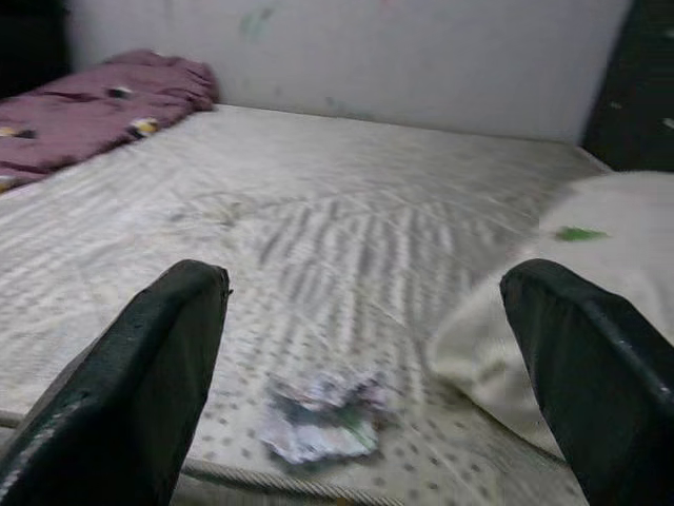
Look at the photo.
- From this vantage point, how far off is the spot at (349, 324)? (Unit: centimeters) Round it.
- About 49 cm from the camera.
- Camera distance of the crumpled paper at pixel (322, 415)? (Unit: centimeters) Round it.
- I'd say 38 cm.
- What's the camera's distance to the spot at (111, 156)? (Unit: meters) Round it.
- Depth: 0.94 m.
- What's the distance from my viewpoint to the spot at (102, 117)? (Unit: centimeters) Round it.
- Close to 112 cm.
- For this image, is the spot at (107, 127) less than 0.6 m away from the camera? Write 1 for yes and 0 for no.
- 0
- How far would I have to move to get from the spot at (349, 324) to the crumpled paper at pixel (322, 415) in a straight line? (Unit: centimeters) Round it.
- Straight line: 14 cm.
